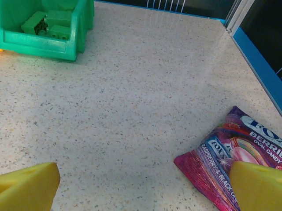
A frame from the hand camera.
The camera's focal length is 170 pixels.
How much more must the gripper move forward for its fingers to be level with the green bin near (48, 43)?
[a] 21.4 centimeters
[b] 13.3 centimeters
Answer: a
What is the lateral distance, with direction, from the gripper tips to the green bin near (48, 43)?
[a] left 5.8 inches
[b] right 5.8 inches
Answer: a
